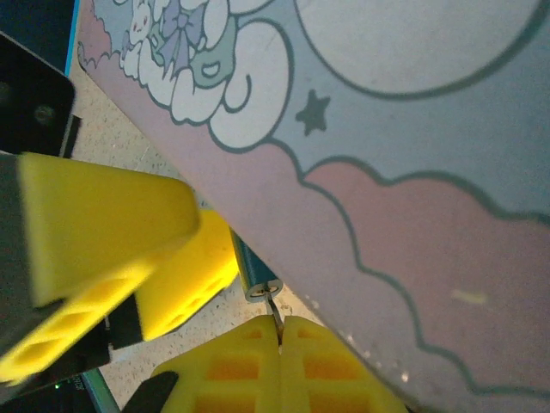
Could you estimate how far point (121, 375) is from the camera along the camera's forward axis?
0.261m

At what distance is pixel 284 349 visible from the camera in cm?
7.2

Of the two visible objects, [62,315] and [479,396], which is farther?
[62,315]

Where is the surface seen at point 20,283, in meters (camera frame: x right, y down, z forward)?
(-0.051, 0.015, 0.067)

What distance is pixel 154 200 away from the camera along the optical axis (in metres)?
0.083

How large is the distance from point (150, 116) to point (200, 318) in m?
0.137

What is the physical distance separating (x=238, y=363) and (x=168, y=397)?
0.018m

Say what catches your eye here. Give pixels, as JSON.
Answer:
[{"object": "key", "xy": [272, 307]}]

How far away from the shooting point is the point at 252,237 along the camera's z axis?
0.213ft

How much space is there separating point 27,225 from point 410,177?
0.241ft

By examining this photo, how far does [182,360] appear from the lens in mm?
69

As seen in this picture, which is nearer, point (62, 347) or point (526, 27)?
point (526, 27)

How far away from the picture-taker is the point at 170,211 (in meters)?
0.085

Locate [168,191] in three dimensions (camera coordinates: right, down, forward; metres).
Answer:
(-0.028, -0.005, 0.086)

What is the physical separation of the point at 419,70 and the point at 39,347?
0.102 meters

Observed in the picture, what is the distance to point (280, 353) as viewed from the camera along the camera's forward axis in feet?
0.234

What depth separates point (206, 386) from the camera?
0.060m

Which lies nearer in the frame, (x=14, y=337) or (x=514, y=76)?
(x=514, y=76)
